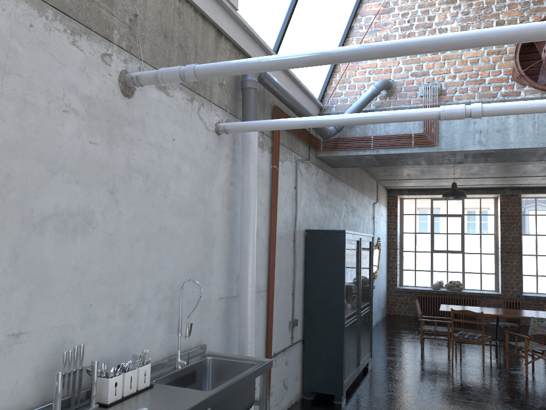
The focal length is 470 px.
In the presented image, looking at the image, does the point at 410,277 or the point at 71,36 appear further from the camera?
the point at 410,277

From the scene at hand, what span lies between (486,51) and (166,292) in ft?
18.4

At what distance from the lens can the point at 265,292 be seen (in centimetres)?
532

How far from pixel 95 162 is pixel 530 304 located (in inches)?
542

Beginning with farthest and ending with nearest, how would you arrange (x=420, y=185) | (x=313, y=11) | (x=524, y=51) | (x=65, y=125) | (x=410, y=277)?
(x=410, y=277)
(x=420, y=185)
(x=524, y=51)
(x=313, y=11)
(x=65, y=125)

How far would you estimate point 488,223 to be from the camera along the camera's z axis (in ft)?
47.9

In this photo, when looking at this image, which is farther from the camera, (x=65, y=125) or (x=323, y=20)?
(x=323, y=20)

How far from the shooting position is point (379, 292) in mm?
13342

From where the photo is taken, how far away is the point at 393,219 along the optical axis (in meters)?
14.9

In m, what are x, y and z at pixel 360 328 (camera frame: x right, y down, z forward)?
(1.36, 1.92, 7.37)

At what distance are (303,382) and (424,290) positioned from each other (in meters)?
8.85

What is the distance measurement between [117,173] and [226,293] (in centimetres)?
184

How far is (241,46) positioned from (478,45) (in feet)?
9.16

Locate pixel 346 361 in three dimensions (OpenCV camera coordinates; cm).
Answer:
(101, 215, 651)

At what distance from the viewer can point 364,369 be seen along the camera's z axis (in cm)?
802

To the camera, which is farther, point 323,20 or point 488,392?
point 488,392

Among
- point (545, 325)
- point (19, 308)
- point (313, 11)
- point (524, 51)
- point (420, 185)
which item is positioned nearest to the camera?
point (19, 308)

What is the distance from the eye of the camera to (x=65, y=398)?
2.41 meters

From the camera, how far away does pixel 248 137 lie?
437cm

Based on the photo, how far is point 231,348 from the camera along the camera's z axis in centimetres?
449

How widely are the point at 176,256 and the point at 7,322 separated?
1.48 m

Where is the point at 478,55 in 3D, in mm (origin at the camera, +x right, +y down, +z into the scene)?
(2872, -2089, 6606)

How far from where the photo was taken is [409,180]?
12.9 meters
